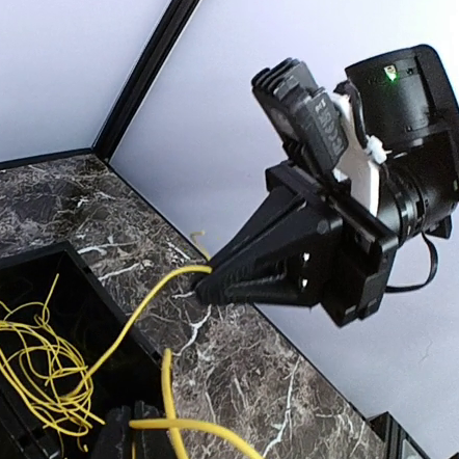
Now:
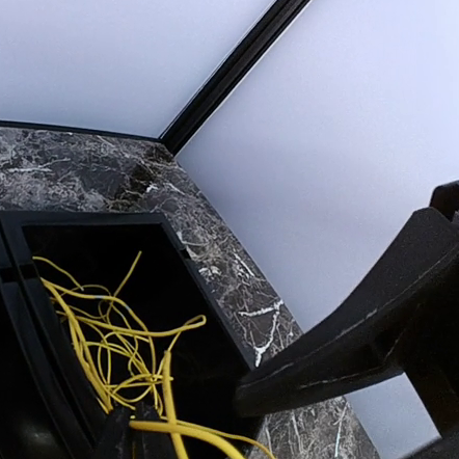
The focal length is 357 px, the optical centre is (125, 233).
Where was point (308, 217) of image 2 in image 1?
[236, 194]
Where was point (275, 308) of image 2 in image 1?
hidden
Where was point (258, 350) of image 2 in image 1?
[194, 326]
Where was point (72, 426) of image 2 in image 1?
[2, 407]
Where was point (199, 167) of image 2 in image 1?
[133, 165]
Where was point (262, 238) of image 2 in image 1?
[199, 220]
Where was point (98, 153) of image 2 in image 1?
[30, 182]
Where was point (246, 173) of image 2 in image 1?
[174, 164]
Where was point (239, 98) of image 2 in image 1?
[156, 96]
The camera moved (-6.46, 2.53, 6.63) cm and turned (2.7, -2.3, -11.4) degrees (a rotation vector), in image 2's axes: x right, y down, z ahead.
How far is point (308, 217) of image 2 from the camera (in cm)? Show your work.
Match in image 1: (236, 194)
Lens distortion: too large to triangulate
Depth ≈ 47.7 cm
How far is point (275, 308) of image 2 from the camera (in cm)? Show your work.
Match in image 1: hidden, so can't triangulate
Depth ≈ 42.0 cm
